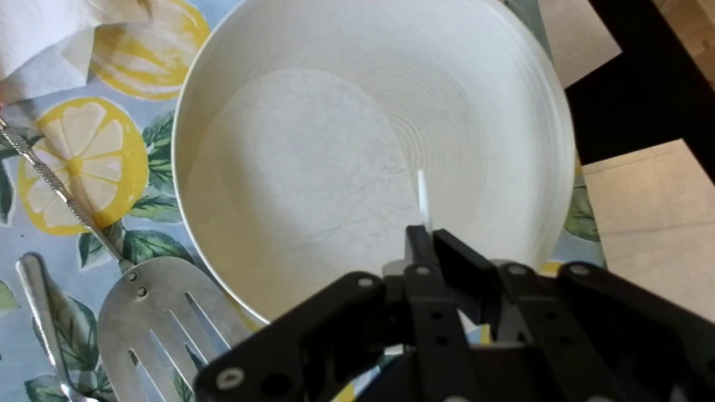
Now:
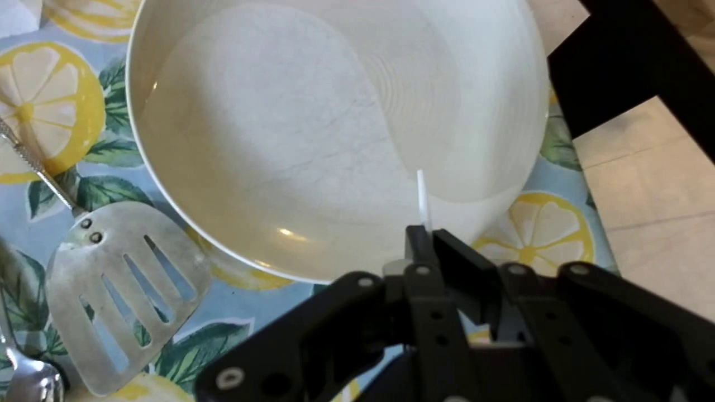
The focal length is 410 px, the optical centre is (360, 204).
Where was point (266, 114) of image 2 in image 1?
[300, 178]
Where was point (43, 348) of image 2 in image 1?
[94, 386]
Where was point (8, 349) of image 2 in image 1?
[63, 386]
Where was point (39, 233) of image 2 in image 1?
[89, 281]
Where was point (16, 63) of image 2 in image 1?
[66, 118]
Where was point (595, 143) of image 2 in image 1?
hidden
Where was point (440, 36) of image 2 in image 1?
[471, 105]
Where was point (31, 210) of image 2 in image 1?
[81, 260]
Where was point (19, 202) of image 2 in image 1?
[71, 252]
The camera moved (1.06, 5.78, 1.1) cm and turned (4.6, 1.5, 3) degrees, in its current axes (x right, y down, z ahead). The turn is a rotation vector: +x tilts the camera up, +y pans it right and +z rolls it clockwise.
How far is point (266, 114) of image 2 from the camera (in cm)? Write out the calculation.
In image 1: (300, 178)
Lens distortion: small
Corrected for the turn = (300, 178) rotated by (-4.6, -1.5, -3) degrees = (289, 214)
Parallax in y = 214 - 114 = 100 px
Pixels from centre = 214 - 204 = 10 px
Depth = (focal length · move down - pixels from centre · move ahead) / parallax = (410 · 5.78 - 10 · 1.1) / 100 = (2369.8 - 11) / 100 = 2358.8 / 100 = 23.6 cm
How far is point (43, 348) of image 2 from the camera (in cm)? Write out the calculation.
In image 1: (94, 386)
Lens distortion: small
Corrected for the turn = (94, 386) rotated by (-4.6, -1.5, -3) degrees = (78, 446)
Parallax in y = 446 - 348 = 98 px
Pixels from centre = 446 - 204 = 242 px
Depth = (focal length · move down - pixels from centre · move ahead) / parallax = (410 · 5.78 - 242 · 1.1) / 98 = (2369.8 - 266.2) / 98 = 2103.6 / 98 = 21.5 cm
